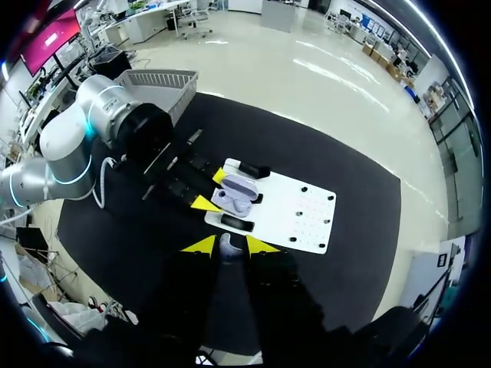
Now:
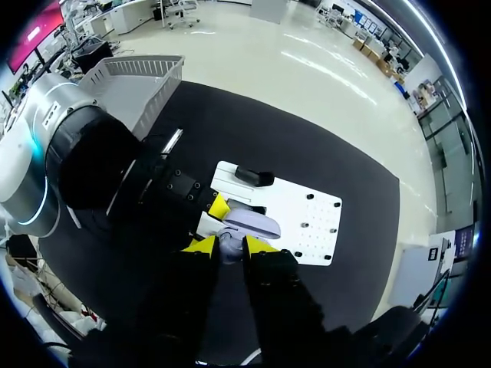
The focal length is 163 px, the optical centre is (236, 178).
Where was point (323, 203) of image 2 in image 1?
[317, 196]
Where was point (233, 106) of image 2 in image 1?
[240, 114]
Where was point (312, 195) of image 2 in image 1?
[306, 188]
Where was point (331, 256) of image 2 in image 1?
[325, 245]
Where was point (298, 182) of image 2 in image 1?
[293, 176]
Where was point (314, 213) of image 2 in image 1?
[308, 204]
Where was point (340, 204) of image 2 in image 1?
[334, 197]
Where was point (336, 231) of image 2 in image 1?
[330, 221]
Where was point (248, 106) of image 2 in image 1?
[252, 114]
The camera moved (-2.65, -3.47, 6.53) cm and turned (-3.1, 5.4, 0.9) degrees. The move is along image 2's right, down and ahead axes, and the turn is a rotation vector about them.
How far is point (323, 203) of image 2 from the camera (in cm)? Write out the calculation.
Same point in image 1: (317, 196)
Lens distortion: too large to triangulate
Depth by eye ~ 31.6 cm
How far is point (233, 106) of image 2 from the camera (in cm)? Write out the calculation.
Same point in image 1: (240, 114)
Lens distortion: too large to triangulate
Depth by eye ~ 35.7 cm
